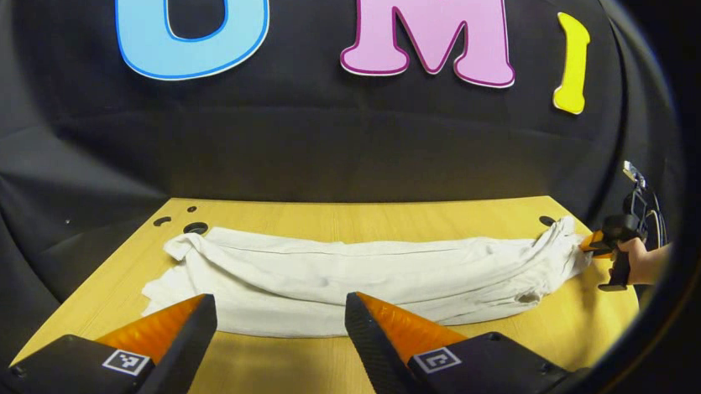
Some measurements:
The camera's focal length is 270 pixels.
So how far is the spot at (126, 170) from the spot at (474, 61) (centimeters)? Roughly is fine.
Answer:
82 centimeters
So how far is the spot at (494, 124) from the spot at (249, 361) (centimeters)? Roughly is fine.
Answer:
63 centimeters
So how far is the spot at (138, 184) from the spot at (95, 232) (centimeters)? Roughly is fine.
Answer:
24 centimeters
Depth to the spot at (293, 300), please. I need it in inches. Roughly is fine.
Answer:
14 inches
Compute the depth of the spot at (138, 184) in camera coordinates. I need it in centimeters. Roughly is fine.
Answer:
53 centimeters
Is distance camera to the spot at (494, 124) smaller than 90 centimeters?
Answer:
yes
